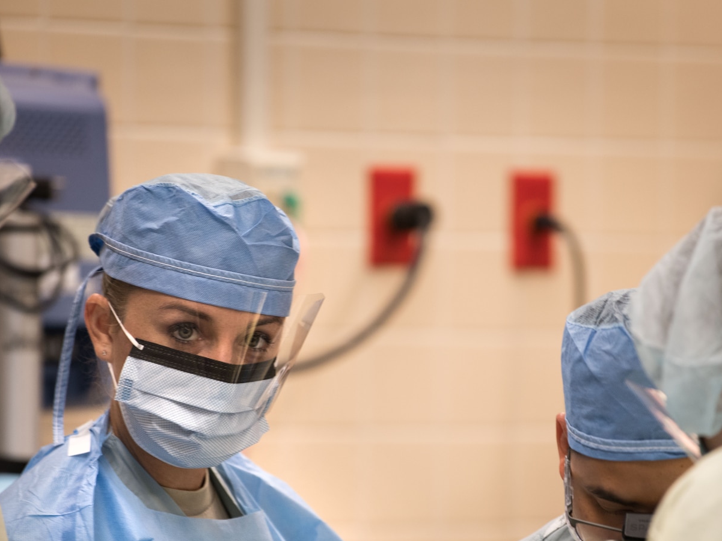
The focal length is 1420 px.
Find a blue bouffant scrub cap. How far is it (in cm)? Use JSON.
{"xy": [191, 250], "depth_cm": 128.4}
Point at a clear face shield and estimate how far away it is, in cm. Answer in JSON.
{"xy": [204, 374], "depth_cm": 127.7}
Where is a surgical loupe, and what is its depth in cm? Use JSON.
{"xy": [609, 534], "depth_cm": 118.7}
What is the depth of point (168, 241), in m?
1.285
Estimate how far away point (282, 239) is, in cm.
131.3
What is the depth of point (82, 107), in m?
1.772
